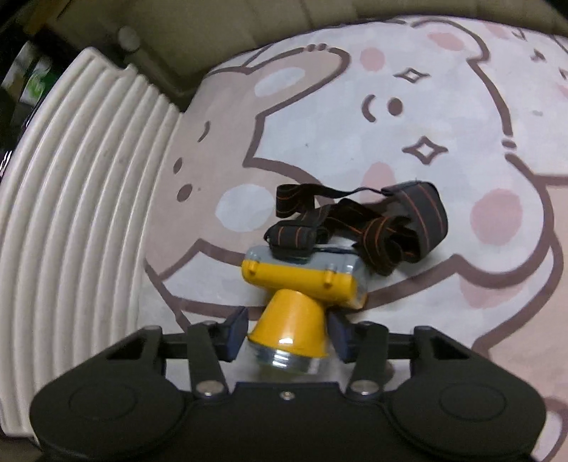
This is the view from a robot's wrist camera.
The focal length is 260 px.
(1) How much distance separates the camera from the headlamp at pixel (301, 284)? Measure in m. Number only.
Solution: 0.135
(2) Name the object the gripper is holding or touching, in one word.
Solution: Headlamp
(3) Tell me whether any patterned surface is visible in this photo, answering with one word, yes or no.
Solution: Yes
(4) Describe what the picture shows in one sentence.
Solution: A black gripper is at a yellow and grey headlamp with a dark strap, lying on a pale cloth with brown lines and pink spots beside a white ribbed object.
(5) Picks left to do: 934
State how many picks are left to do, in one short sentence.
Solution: There are 934 picks left to do.
(6) Next: point (215, 328) or point (497, 223), which is closer to the camera?
Solution: point (215, 328)
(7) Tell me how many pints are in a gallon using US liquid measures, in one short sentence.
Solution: There are 8 pints in a US gallon.
